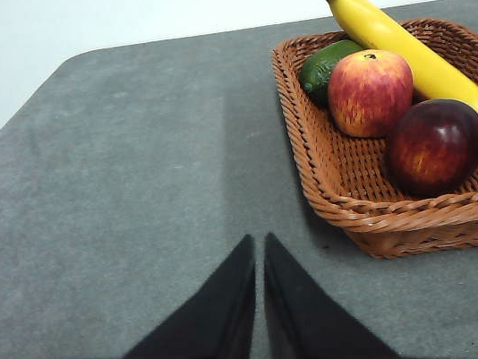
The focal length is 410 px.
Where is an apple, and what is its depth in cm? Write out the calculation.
Pixel: (370, 89)
Edges: (370, 49), (370, 136)
Size in the image = 136 − 49 = 87 px
Actual size ≈ 7.2 cm
Depth = focal length × actual size / size in the image = 410 × 7.2 / 87 = 33.9 cm
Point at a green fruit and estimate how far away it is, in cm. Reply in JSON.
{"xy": [318, 66], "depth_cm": 38.4}
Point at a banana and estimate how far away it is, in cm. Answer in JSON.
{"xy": [437, 80], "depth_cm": 34.9}
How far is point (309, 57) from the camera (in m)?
0.403
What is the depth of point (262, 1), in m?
0.690
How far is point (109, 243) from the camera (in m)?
0.297
